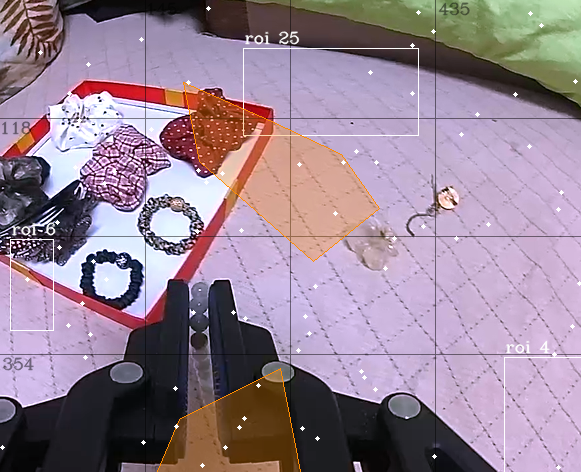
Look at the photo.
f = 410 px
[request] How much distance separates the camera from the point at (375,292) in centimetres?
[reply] 32.0 centimetres
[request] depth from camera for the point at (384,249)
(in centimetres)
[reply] 34.6 centimetres
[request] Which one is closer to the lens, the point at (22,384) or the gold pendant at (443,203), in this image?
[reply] the point at (22,384)
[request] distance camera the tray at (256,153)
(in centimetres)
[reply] 39.8 centimetres
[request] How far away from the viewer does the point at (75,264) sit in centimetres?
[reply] 31.5 centimetres
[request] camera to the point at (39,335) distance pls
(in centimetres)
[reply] 27.3 centimetres
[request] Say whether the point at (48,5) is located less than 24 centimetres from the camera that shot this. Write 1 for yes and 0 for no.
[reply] 0
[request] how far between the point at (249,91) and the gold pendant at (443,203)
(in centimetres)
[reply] 27.7 centimetres
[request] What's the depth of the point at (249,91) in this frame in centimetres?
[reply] 49.4 centimetres
